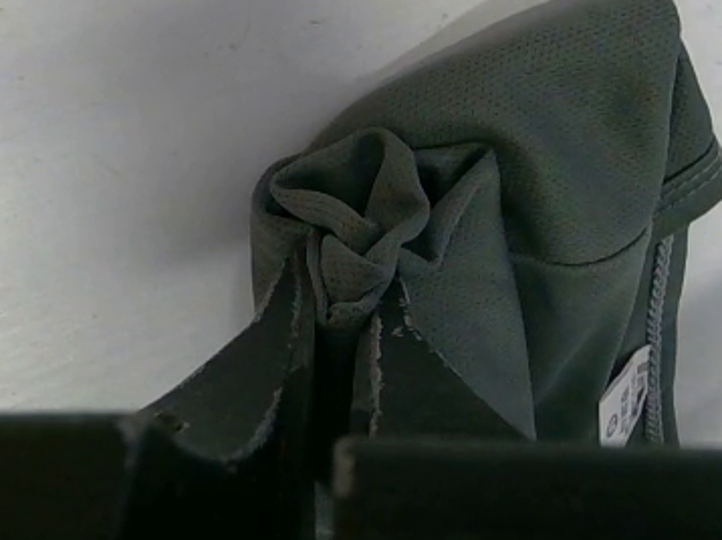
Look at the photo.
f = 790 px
Question: Before grasping the white label at (622, 403), does the gripper need to go left? (yes/no)
Answer: No.

Question: Quick check: fingertips to the white label at (622, 403), along the approach axis, how far?
Answer: Approx. 1.5 cm.

